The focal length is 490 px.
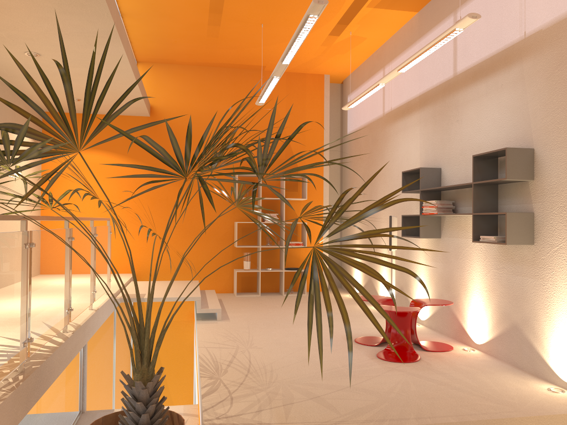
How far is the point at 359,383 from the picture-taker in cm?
373

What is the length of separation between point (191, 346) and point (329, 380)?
4.90 meters

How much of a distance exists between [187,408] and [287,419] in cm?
168

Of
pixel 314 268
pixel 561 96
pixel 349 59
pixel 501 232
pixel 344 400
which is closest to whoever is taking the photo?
pixel 314 268

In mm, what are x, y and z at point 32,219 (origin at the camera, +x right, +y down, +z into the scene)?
(-1363, 38, 2665)

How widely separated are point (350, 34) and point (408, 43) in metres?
0.84

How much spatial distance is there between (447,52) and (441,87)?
374 mm

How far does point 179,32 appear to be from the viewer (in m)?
6.86

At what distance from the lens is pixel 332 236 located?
30.3 ft

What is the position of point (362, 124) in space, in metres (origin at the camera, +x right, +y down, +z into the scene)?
(1.29, -1.45, 8.05)

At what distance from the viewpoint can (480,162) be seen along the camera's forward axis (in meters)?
4.45

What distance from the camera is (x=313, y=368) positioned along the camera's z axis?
13.5 feet

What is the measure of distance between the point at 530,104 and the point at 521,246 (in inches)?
46.7

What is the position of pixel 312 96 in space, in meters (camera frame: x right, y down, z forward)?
(0.50, -2.06, 8.67)

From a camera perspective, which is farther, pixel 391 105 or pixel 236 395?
pixel 391 105

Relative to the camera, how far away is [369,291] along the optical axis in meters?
7.64

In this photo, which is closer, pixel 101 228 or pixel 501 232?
pixel 501 232

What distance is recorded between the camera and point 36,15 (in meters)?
4.15

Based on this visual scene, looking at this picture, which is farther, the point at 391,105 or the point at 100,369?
the point at 391,105

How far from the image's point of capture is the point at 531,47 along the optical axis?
160 inches

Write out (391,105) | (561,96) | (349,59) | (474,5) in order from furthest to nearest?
(349,59) > (391,105) > (474,5) > (561,96)

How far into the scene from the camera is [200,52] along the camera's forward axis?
766 cm

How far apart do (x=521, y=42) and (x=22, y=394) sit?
4479mm
